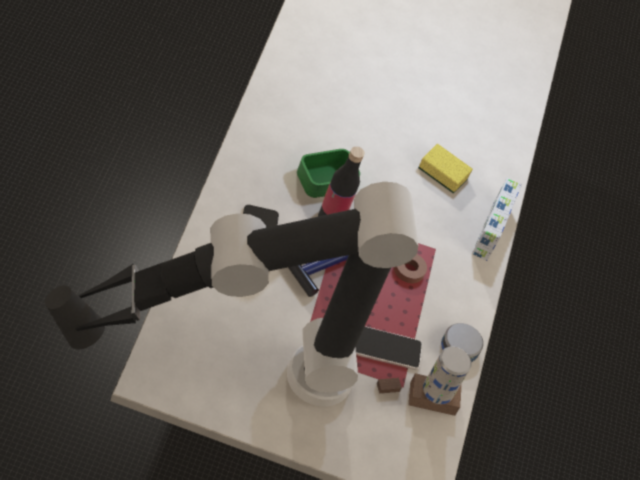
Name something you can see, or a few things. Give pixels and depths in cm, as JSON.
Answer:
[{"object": "tray", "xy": [320, 170], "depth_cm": 331.0}, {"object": "box", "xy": [496, 219], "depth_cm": 323.4}]

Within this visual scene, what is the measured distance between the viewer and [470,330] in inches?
122.19

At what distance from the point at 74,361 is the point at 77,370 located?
0.03m

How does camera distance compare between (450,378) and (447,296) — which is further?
(447,296)

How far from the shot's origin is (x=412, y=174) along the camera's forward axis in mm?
3373

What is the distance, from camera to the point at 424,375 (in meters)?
3.01

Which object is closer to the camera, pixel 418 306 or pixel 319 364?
pixel 319 364

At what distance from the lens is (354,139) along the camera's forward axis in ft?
11.13

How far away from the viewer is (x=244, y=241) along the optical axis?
2623 mm

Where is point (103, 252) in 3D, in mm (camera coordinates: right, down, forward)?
(-567, 33, 3865)

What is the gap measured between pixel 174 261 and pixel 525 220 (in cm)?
183.0

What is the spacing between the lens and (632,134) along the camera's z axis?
4.60 m

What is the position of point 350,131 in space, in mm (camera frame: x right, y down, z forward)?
(70, -251, 3406)

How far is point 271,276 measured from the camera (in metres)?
3.11

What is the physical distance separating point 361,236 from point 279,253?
16.0cm

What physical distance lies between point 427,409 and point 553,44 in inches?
46.70

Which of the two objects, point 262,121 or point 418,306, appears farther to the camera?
point 262,121

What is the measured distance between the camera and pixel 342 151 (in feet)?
10.85
